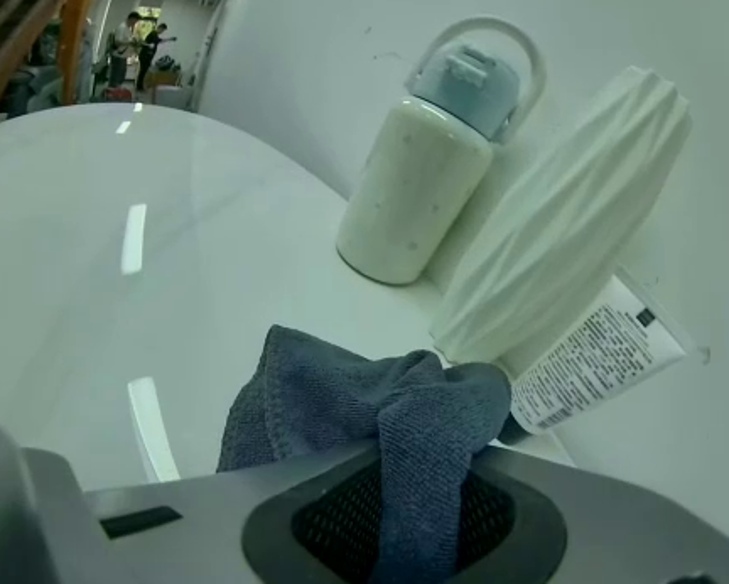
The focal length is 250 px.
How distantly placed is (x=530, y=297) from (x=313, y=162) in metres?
0.375

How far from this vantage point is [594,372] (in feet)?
0.288

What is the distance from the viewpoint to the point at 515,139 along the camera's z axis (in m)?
0.145

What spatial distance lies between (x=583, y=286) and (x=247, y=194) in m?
0.278

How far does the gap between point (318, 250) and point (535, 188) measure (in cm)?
16.3

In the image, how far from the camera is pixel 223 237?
183 millimetres

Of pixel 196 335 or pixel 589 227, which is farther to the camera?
pixel 196 335

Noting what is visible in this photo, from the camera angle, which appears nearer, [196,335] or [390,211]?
[196,335]

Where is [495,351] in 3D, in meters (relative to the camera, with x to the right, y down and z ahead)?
(0.083, 0.038, 0.146)

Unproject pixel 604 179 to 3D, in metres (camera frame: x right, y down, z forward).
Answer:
(0.104, -0.054, 0.079)

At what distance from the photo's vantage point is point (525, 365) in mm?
138

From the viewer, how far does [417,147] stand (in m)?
0.150

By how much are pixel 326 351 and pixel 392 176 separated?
122 millimetres

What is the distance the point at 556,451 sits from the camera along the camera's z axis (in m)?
0.133

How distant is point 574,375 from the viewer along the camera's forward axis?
0.096 metres

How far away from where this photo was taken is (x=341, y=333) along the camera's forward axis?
0.516 feet

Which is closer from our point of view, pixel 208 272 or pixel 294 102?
pixel 208 272

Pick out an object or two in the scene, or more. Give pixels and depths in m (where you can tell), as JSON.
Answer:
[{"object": "cloth", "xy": [382, 429]}, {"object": "small white tube", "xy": [594, 362], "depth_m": 0.089}]
